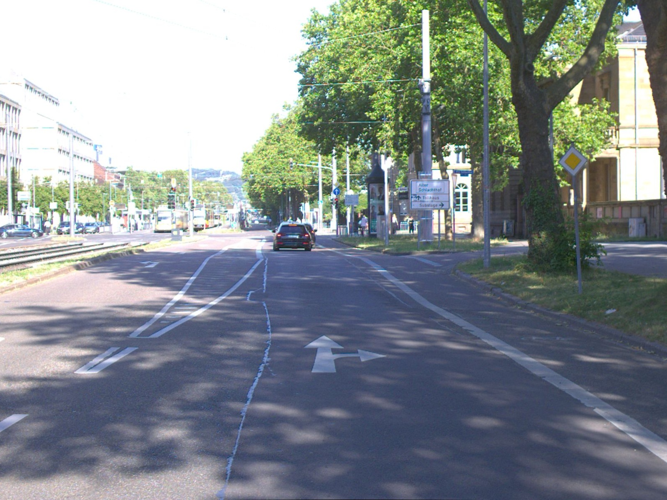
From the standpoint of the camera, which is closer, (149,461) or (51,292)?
(149,461)

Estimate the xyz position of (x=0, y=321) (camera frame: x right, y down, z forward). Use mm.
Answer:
(-4862, 1036, 20904)

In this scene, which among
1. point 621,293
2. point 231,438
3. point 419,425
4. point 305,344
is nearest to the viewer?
point 231,438

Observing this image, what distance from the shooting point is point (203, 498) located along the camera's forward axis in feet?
26.3

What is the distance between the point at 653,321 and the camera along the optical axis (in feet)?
67.4

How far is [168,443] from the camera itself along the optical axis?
9931 mm

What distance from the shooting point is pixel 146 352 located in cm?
1664

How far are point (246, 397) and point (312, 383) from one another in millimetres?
1305

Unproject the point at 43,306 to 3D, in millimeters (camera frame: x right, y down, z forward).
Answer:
(-5025, 969, 24854)

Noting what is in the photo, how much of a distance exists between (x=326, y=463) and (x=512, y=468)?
118 cm

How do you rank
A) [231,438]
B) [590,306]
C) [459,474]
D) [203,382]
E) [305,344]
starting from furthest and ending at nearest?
[590,306] > [305,344] > [203,382] > [231,438] > [459,474]

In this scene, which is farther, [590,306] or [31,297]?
[31,297]

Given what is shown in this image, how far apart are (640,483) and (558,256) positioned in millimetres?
25611

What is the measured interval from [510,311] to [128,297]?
24.2 ft

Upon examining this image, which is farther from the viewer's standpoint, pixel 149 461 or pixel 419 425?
pixel 419 425

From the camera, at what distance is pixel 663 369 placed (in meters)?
16.0

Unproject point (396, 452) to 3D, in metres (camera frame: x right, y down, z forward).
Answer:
(0.43, 1.36, 9.64)

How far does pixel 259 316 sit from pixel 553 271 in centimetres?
1211

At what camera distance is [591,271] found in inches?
1322

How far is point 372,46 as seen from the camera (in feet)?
219

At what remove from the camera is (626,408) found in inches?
489

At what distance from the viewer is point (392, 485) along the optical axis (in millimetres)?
8407

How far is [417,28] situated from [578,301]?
41042mm
